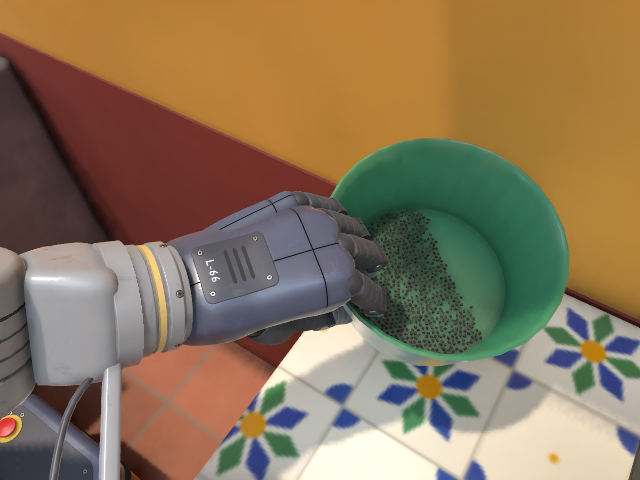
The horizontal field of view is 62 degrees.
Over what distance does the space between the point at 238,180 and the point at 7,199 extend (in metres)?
0.52

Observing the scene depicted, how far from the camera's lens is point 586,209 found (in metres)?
0.45

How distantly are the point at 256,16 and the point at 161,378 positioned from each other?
3.084 ft

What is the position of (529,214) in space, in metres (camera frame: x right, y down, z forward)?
(0.156, -0.019, 0.396)

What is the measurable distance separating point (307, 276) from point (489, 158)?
0.19 metres

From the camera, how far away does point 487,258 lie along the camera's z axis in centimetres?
44.0

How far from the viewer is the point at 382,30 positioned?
1.437 feet

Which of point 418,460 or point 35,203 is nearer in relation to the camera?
point 418,460

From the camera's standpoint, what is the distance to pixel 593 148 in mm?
405

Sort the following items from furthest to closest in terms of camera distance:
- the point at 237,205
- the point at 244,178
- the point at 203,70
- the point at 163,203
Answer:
the point at 163,203
the point at 237,205
the point at 244,178
the point at 203,70

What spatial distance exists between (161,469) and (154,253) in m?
0.98

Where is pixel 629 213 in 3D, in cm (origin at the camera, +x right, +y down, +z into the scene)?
(24.9, -2.1, 42.6)

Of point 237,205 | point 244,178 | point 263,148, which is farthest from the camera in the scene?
point 237,205

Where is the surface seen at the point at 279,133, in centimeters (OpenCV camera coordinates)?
(-4.7, -12.3, 61.3)

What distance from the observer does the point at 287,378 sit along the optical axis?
0.47 meters

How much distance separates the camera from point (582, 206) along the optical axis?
447mm

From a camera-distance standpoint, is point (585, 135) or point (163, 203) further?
point (163, 203)

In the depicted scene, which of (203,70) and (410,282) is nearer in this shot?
(410,282)

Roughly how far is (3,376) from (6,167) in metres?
0.85

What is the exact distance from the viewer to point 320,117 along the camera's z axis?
1.818 feet

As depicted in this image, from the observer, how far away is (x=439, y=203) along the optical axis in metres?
0.45

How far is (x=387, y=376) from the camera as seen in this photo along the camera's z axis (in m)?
0.47

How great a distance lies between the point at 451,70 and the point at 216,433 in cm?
95.9
